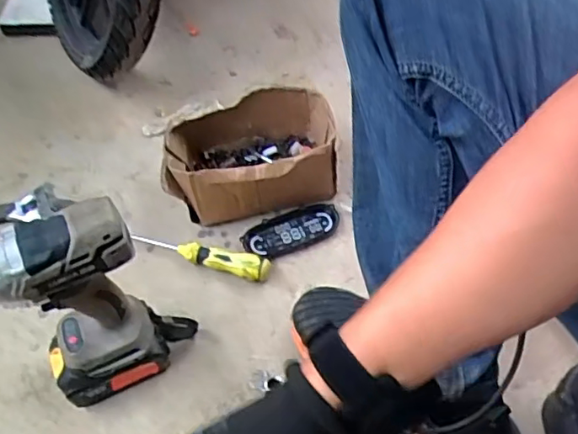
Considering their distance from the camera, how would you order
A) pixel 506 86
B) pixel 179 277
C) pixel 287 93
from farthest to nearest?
pixel 287 93 > pixel 179 277 > pixel 506 86

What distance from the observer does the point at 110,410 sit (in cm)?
62.4

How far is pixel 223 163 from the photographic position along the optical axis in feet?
2.701

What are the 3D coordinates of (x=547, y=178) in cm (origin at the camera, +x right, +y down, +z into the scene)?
(12.8, -1.9, 28.3)

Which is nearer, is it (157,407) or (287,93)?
(157,407)

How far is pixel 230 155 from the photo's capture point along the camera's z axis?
2.725ft

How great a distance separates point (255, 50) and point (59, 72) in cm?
33.4

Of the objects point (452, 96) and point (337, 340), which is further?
point (452, 96)

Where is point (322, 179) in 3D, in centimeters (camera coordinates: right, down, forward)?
(4.3, -4.9, 74.6)

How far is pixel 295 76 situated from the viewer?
3.081ft

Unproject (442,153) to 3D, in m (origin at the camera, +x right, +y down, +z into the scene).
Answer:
(0.111, -0.046, 0.412)

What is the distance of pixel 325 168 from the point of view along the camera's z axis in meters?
0.733

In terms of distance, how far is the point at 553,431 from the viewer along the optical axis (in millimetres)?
565

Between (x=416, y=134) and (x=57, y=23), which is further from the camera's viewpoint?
(x=57, y=23)

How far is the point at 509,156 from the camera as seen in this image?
0.308 meters

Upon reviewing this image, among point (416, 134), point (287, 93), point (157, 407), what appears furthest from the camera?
point (287, 93)

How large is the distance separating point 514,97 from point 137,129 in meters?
0.644

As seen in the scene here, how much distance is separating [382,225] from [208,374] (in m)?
0.276

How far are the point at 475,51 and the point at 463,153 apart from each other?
6.6cm

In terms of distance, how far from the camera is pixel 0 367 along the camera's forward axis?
0.661 metres

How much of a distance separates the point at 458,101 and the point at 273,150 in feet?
1.557

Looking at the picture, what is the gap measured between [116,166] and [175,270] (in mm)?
214

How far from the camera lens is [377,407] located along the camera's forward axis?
306 mm
